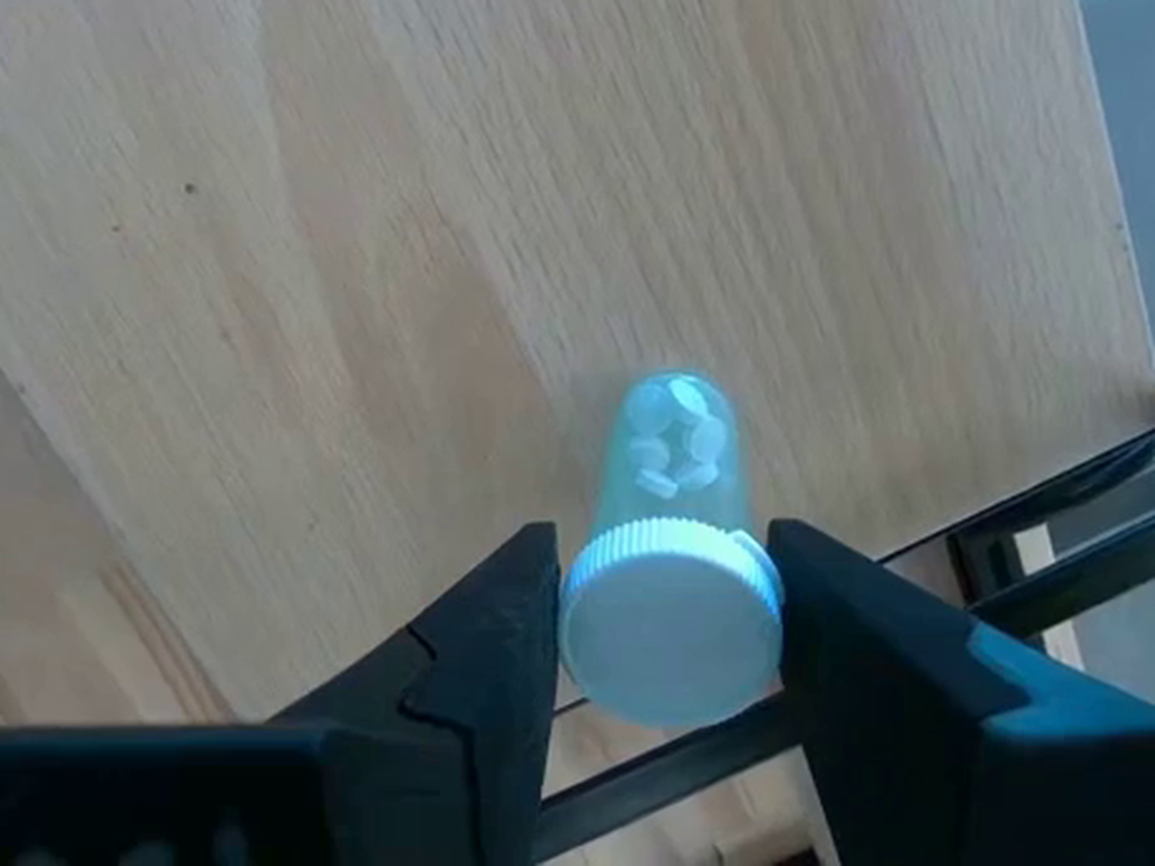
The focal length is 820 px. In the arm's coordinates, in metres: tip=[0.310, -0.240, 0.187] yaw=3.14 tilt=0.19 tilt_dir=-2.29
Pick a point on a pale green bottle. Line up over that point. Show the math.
Pale green bottle: at (668, 444)
Where the gripper would land: (676, 551)
Gap right in the picture ~ 0.003 m
Gap up in the picture ~ 0.010 m
Picture right, in the arm's axes = (cos(yaw), sin(yaw)) = (cos(3.14), sin(3.14)) = (-1.000, 0.002)
Picture up, in the arm's axes = (-sin(yaw), cos(yaw)) = (-0.002, -1.000)
Move = gap right * picture right + gap up * picture up = 0.003 * (-1.000, 0.002) + 0.010 * (-0.002, -1.000) = (-0.003, -0.010) m
Goal = tip + move = (0.310, -0.240) + (-0.003, -0.010) = (0.307, -0.250) m
Distance to move = sqrt((-0.003)**2 + (-0.010)**2) = 0.010 m
Already lined up (within 0.02 m)? 0.010 < 0.02, so yes
